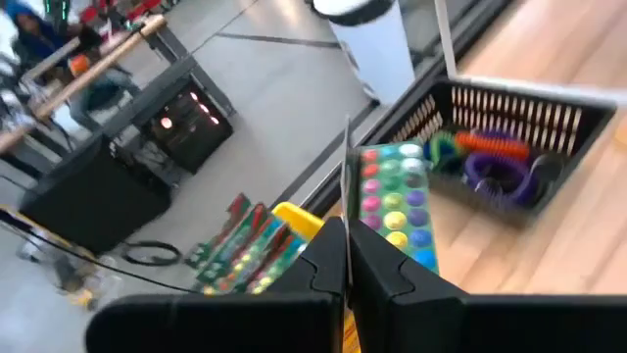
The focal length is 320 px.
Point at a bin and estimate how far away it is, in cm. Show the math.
Position in the image: (364, 20)
Edge pixels: (347, 55), (402, 22)
Apparent span = √((402 − 347)² + (55 − 22)²) = 64 px
Real span ≈ 30.9 cm
Depth = focal length × real span / apparent span = 320 × 30.9 / 64 = 154.5 cm
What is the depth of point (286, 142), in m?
2.023
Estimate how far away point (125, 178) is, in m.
1.898
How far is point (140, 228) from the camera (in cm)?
209.1
